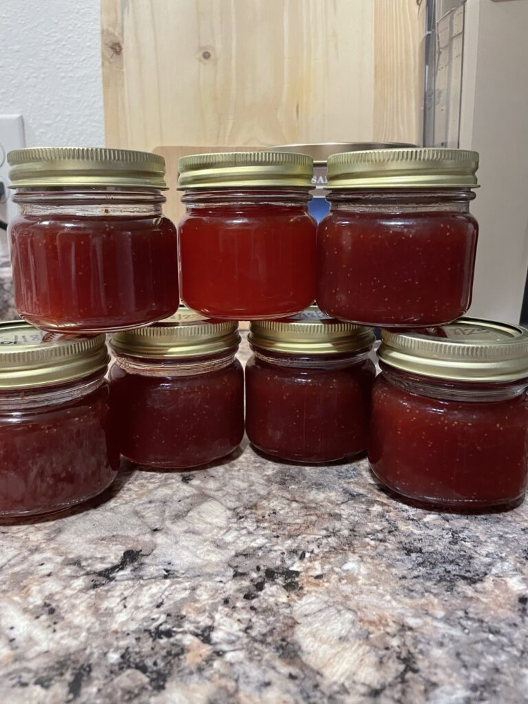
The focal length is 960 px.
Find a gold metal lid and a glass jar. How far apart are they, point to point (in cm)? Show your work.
Gold metal lid: pixel (84, 168), depth ≈ 43.7 cm
Glass jar: pixel (91, 239), depth ≈ 43.7 cm
Difference in the image plane ≈ 3.3 cm
Depth difference = 43.7 - 43.7 = 0.0 cm
Distance = √(difference in the image plane² + depth difference²) = √(3.3² + 0.0²) = 3.3 cm
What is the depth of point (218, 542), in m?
0.426
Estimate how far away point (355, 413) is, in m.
0.499
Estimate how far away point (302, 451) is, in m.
0.500
